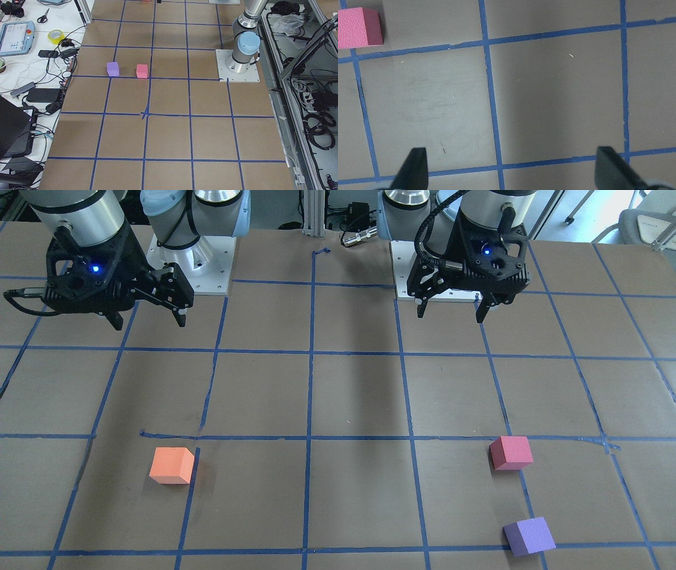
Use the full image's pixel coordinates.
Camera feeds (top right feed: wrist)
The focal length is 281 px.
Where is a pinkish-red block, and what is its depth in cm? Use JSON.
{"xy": [353, 28], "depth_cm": 44.2}
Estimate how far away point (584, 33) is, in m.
0.49
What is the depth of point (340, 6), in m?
0.49
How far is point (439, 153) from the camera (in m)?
0.54
